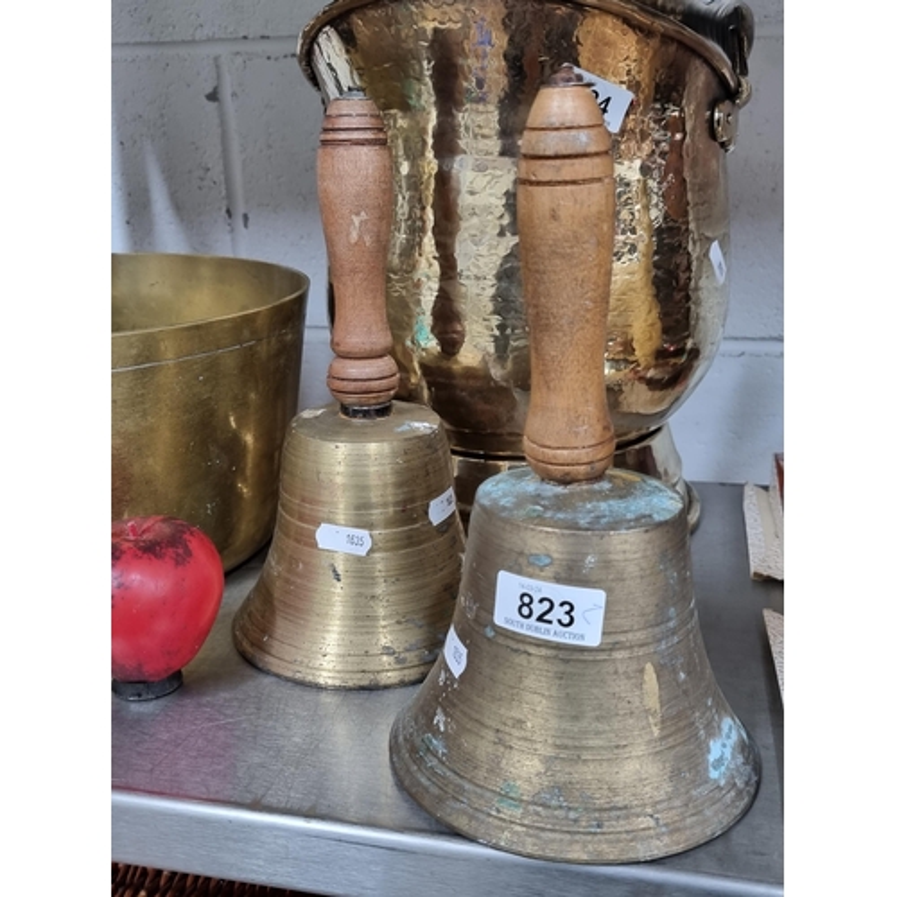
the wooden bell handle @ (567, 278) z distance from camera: 0.530 m
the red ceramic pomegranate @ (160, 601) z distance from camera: 0.638 m
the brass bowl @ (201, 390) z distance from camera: 0.722 m
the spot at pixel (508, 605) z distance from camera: 0.558 m
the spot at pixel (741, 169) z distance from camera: 0.920 m
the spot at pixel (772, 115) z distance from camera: 0.908 m
